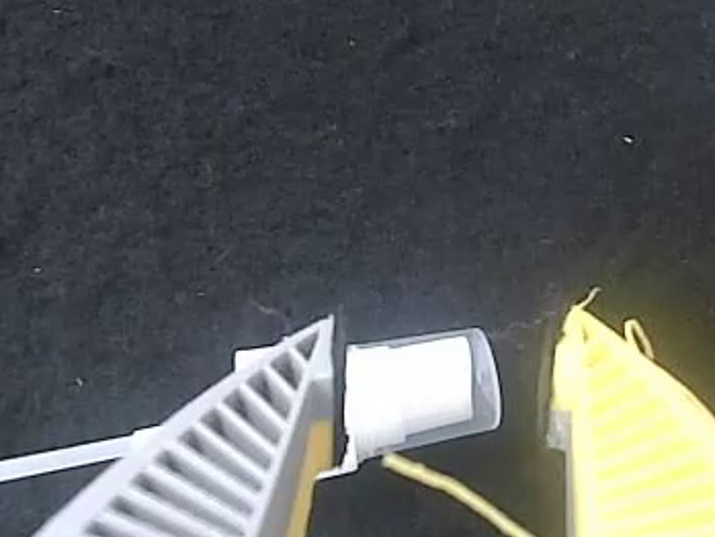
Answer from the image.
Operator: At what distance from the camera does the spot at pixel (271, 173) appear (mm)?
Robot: 228 mm
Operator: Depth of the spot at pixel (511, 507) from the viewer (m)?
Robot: 0.182 m
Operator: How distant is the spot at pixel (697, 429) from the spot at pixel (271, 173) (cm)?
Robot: 14.1 cm
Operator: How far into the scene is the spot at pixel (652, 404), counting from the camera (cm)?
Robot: 11.3 cm
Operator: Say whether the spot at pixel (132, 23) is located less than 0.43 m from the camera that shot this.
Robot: yes
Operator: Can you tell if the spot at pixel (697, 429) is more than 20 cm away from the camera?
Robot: no
